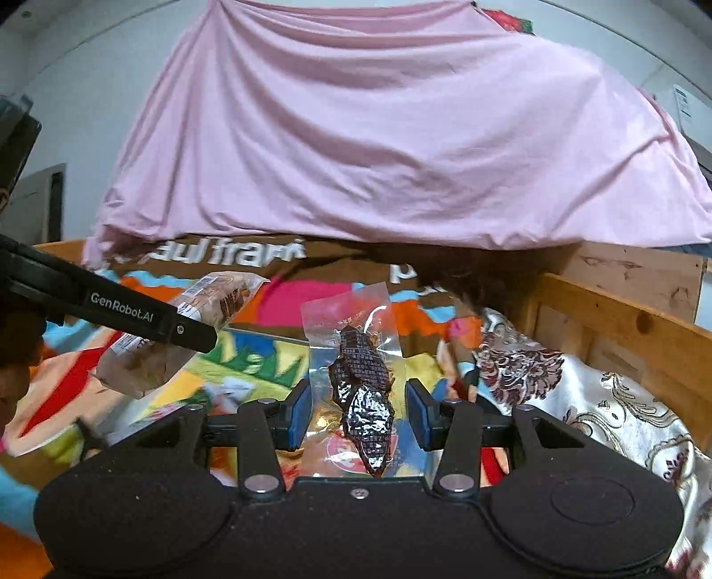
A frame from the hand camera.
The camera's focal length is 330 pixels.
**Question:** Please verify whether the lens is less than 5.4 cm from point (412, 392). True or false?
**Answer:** false

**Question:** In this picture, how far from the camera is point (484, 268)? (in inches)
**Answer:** 30.7 in

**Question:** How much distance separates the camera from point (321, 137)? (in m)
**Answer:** 0.627 m

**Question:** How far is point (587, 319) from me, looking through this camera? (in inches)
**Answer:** 15.2 in

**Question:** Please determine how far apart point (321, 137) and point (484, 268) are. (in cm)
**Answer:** 48.9 cm

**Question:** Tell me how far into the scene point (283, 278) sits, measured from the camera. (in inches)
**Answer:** 21.3 in

